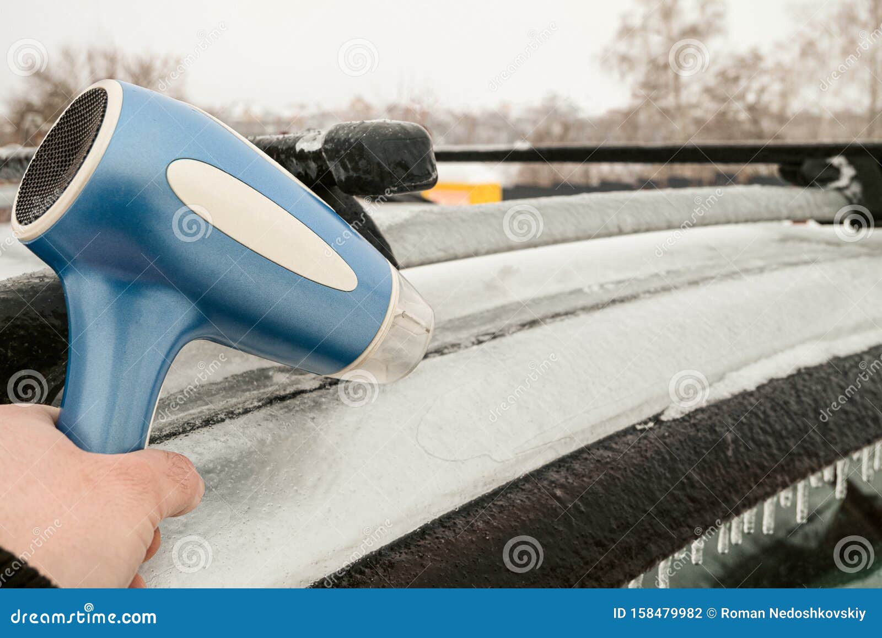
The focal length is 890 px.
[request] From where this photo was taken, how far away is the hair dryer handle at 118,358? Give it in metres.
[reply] Roughly 0.398 metres.
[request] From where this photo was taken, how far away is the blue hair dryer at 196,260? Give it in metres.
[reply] Roughly 0.387 metres.
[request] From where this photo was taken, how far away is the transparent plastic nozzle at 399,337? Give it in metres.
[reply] Roughly 0.449 metres.
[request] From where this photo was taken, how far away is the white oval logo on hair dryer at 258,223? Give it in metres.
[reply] Roughly 0.393 metres.
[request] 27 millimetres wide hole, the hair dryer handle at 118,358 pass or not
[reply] No
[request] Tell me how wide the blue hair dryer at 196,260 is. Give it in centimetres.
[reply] Looks like 19.3 centimetres.
